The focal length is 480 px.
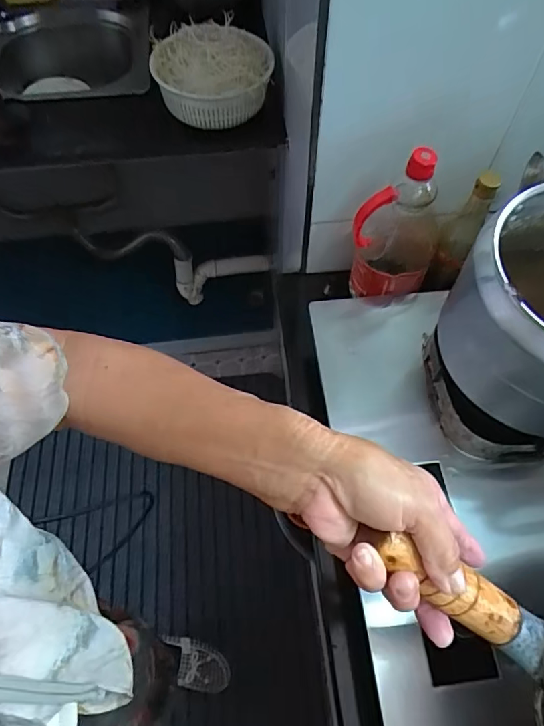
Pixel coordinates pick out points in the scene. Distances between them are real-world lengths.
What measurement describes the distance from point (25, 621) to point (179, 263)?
125.9 centimetres

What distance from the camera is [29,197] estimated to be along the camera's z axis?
1.293 m

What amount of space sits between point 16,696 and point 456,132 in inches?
30.14

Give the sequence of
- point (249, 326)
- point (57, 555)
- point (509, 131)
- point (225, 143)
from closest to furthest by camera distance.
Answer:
point (57, 555), point (509, 131), point (225, 143), point (249, 326)

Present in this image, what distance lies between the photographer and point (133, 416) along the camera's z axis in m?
0.338

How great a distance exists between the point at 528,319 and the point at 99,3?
1230 millimetres

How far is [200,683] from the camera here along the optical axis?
108.4cm

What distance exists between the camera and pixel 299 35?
3.082ft

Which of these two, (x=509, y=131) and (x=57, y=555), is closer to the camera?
(x=57, y=555)

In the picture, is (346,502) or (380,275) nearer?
(346,502)

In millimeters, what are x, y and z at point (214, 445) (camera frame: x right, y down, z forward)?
(-37, 54, 314)

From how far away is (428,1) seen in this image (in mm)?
428

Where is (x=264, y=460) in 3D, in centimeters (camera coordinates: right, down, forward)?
(-0.5, 6.1, 29.9)

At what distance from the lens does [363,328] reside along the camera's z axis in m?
0.909

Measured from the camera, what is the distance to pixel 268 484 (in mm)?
300

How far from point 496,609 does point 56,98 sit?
3.595 ft

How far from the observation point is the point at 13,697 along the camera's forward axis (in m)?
0.257

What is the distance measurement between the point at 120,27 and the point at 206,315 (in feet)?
2.587

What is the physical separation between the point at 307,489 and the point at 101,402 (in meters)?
0.165

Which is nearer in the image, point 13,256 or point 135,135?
point 135,135

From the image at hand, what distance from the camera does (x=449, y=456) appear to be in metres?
0.646

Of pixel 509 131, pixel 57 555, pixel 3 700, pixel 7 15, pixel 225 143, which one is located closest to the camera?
pixel 3 700

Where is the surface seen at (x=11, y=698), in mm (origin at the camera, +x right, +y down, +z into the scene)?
(-138, 177, 255)
